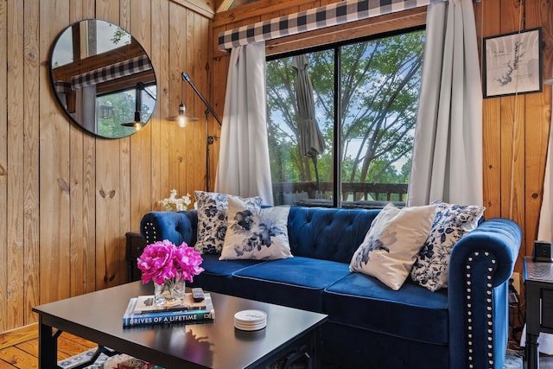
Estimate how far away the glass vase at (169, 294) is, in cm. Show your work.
Endpoints: (154, 293), (185, 293)
Actual span ≈ 12.3 cm
Span in pixels = 185 - 154 = 31 px
Focal length ≈ 400 px
Depth = focal length × actual span / span in pixels = 400 × 12.3 / 31 = 158.7 cm
